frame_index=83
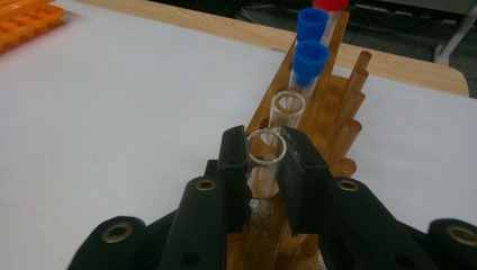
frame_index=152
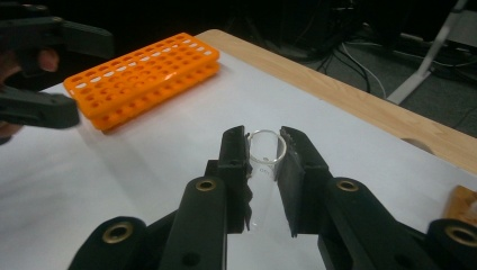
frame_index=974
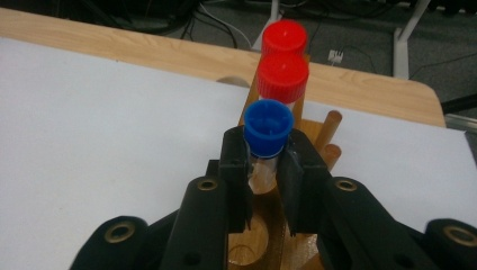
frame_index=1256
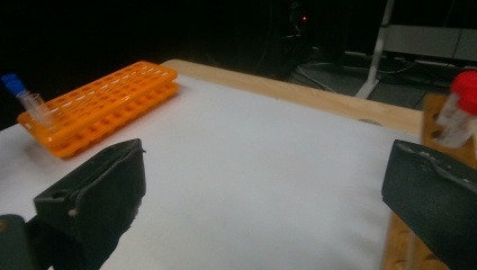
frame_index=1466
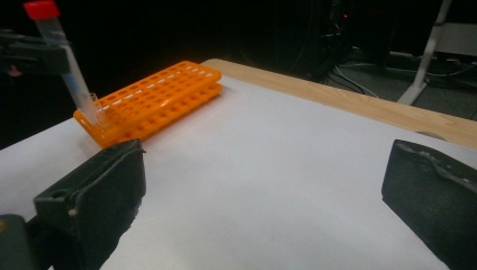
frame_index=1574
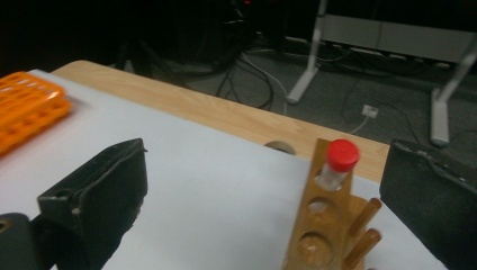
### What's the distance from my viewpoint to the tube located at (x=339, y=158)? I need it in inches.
Approximately 6.2 in.

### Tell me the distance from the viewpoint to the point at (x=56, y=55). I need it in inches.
Approximately 44.2 in.

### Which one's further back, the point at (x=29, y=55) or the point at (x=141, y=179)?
The point at (x=29, y=55).

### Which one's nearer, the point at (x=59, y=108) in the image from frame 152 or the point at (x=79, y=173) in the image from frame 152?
The point at (x=59, y=108) in the image from frame 152.

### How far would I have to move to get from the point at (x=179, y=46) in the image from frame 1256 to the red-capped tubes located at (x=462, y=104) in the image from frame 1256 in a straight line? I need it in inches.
Approximately 59.6 in.

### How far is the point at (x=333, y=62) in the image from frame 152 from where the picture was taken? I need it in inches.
Approximately 64.6 in.

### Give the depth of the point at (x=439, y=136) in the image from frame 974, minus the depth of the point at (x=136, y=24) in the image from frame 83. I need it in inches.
-6.1 in.

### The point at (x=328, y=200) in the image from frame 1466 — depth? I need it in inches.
Approximately 10.6 in.

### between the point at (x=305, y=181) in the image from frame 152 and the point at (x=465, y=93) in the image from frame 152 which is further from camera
The point at (x=465, y=93) in the image from frame 152.

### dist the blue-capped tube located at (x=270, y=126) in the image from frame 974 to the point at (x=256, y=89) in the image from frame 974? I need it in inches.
Approximately 3.3 in.

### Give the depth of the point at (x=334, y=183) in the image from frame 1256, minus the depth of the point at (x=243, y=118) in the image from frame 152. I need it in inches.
-4.1 in.

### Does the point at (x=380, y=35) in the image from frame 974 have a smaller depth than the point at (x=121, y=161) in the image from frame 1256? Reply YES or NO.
NO.

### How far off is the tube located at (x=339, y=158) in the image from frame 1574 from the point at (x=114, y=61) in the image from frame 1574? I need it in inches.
Approximately 62.9 in.

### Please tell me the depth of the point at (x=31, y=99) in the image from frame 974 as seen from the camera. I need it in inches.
Approximately 10.9 in.

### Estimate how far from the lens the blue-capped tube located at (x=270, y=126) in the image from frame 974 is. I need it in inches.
Approximately 3.0 in.

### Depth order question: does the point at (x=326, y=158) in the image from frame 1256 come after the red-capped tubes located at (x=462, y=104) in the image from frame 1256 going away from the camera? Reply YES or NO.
YES.

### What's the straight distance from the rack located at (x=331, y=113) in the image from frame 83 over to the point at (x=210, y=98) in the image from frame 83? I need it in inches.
Approximately 5.1 in.

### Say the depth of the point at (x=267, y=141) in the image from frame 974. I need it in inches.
Approximately 2.9 in.

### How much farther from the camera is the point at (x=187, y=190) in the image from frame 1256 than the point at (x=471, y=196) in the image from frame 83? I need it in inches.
3.9 in.

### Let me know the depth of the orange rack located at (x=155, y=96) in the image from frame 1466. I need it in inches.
Approximately 16.5 in.

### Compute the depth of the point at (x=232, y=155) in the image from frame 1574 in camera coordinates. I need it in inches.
Approximately 13.1 in.

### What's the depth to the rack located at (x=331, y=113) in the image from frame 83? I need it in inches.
Approximately 9.3 in.

